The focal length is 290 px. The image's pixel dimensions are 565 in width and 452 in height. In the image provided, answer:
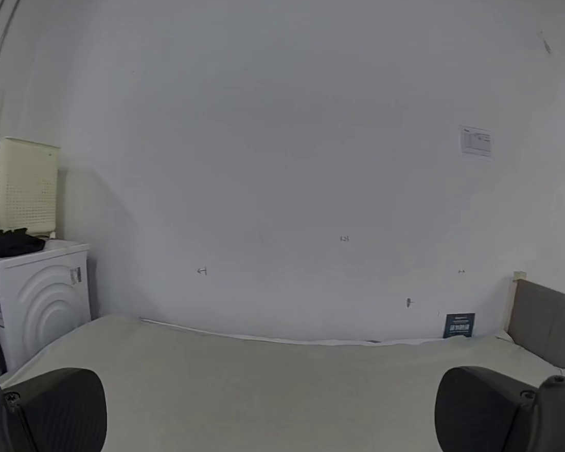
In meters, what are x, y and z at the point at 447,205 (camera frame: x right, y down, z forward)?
(0.791, -0.099, 1.257)

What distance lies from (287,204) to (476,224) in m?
0.945

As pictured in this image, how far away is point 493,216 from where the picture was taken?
1.243 meters

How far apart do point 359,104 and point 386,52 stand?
340 millimetres

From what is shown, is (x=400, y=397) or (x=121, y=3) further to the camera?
(x=121, y=3)

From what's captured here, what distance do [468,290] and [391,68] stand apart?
3.820 feet

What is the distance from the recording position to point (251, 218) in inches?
51.49

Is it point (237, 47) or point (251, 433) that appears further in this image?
point (237, 47)

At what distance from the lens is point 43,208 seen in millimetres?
1153

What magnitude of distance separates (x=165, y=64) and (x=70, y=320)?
1369 mm

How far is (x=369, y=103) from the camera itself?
1257 mm

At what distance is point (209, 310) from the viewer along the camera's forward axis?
1.335 m

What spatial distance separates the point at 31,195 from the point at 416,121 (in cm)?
188.1

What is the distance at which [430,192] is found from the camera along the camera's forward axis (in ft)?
4.133

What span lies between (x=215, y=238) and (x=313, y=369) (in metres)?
0.719

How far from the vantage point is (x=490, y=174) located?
1.236 m

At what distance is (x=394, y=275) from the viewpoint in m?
1.283

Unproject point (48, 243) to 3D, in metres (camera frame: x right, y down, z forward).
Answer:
(-1.101, 0.084, 1.085)

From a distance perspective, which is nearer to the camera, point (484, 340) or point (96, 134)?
point (484, 340)

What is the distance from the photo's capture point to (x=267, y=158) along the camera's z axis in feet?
4.245

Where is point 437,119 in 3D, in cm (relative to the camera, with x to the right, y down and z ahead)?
(75.6, -52.1, 124.1)

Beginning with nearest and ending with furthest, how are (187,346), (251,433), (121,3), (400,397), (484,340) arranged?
(251,433)
(400,397)
(187,346)
(484,340)
(121,3)

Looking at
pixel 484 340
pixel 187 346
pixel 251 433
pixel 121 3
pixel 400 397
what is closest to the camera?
pixel 251 433
